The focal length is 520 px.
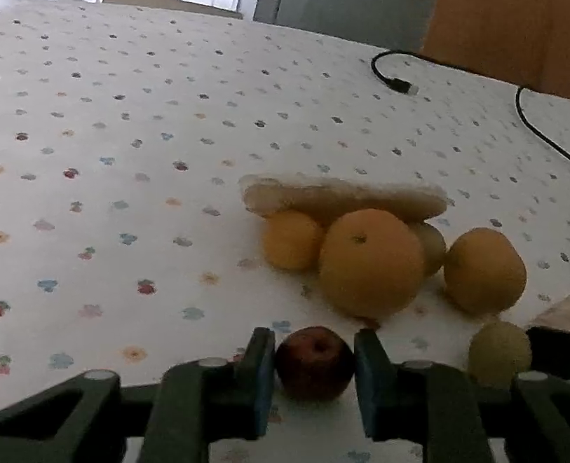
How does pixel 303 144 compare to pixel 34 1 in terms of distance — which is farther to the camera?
pixel 34 1

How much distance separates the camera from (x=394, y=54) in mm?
491

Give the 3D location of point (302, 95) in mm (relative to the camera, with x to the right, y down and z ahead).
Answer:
(12, -96, 362)

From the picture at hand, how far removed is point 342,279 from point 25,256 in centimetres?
12.2

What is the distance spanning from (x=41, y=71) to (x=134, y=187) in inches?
5.77

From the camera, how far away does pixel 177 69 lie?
0.35 m

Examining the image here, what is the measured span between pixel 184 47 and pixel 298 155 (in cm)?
16.5

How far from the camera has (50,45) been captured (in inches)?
13.61

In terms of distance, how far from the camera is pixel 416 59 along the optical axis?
509 millimetres

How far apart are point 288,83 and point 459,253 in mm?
216

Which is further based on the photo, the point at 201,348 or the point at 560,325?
the point at 560,325

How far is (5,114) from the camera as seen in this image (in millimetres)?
258

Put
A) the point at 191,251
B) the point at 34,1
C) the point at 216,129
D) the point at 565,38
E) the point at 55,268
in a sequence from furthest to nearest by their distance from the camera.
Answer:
1. the point at 565,38
2. the point at 34,1
3. the point at 216,129
4. the point at 191,251
5. the point at 55,268

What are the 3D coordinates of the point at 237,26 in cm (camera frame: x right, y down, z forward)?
(-4.7, -19.1, 46.2)

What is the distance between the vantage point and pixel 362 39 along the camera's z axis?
1661 millimetres

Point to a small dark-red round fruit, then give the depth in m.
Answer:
(315,363), 0.140 m

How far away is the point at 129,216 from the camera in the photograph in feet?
0.72

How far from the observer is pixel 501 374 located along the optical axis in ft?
0.58
